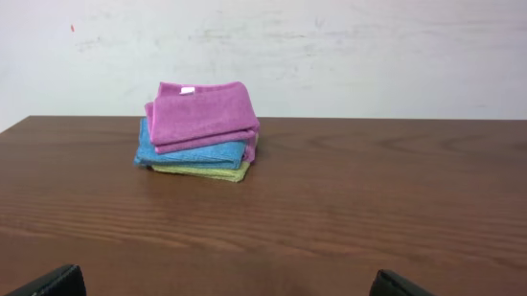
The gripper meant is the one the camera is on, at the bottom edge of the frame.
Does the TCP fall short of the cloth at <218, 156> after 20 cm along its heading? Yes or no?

yes

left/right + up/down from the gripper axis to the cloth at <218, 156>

0.7 cm to the left, then 8.8 cm down

